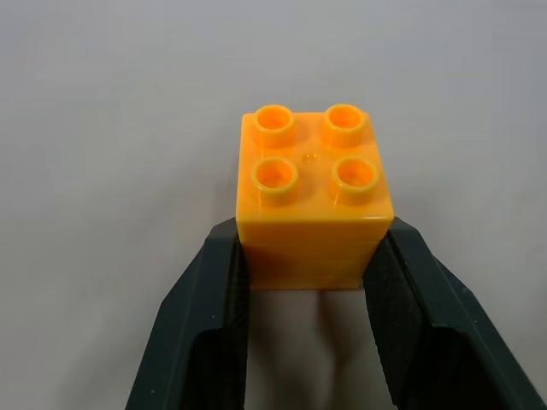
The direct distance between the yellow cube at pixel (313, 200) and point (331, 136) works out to 1.7 centimeters.
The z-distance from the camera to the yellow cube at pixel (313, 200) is 7.3 centimeters.
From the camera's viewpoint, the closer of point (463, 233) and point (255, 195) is point (255, 195).
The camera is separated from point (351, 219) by 7.0 centimeters.
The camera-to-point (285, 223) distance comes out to 7.0 centimeters.
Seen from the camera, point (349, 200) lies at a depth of 7.0 centimeters.
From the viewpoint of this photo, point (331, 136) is 7.9 centimeters away.
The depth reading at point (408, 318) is 6.2 centimeters.
